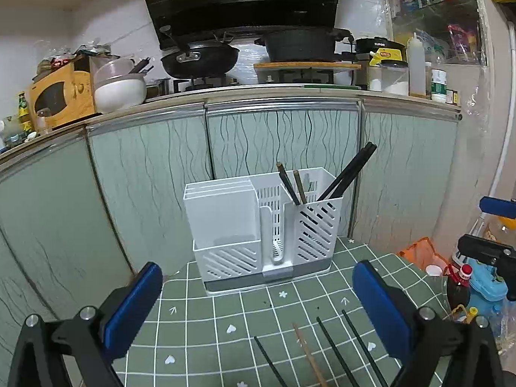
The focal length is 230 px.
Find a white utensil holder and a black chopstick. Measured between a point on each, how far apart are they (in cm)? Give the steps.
White utensil holder: at (252, 237), depth ≈ 35.4 cm
Black chopstick: at (344, 366), depth ≈ 24.0 cm
Gap across the image ≈ 21.2 cm
Depth gap = 35.4 - 24.0 = 11.4 cm
Distance = sqrt(gap across the image^2 + depth gap^2) = sqrt(21.2^2 + 11.4^2) = 24.1 cm
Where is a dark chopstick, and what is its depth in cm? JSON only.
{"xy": [302, 196], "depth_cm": 31.8}
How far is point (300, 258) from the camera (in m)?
0.385
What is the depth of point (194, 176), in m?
0.701
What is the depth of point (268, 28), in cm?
91.3
